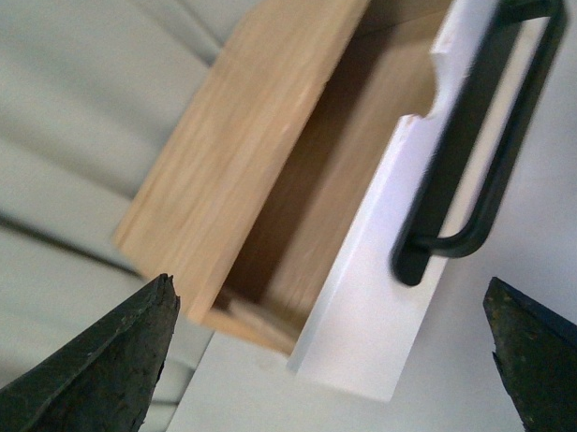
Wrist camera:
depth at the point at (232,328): 24.4 centimetres
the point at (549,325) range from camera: 7.8 centimetres
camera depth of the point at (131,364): 7.9 centimetres
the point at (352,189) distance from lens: 29.5 centimetres
